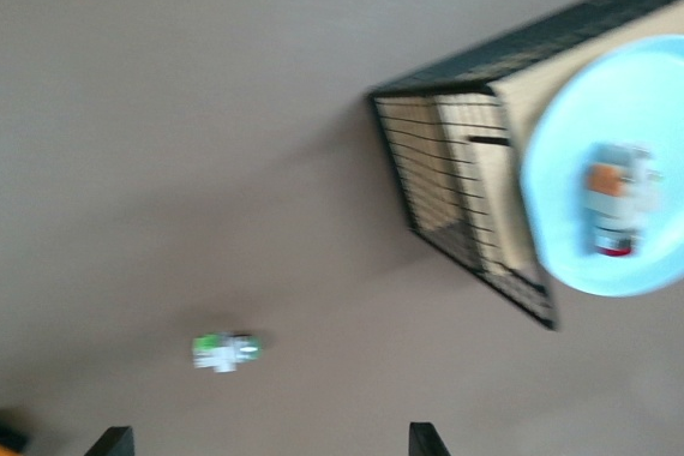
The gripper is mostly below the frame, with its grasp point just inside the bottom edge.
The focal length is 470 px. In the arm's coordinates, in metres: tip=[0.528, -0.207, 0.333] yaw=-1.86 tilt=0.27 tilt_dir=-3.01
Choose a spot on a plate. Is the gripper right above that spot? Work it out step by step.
Plate: at (624, 99)
Spot straight below the gripper: (256, 215)
Error right in the picture ≈ 0.263 m
Error up in the picture ≈ 0.111 m
Picture right, in the arm's axes = (cos(yaw), sin(yaw)) = (cos(-1.86), sin(-1.86)) = (-0.285, -0.958)
Picture up, in the arm's axes = (-sin(yaw), cos(yaw)) = (0.958, -0.285)
Move = error right × picture right + error up × picture up = 0.263 × (-0.285, -0.958) + 0.111 × (0.958, -0.285) = (0.031, -0.284) m
New position = tip + move = (0.528, -0.207) + (0.031, -0.284) = (0.559, -0.491) m
Distance to move = √(0.031² + (-0.284)²) = 0.286 m
Lined up (within 0.02 m)? 0.286 ≥ 0.02, so no
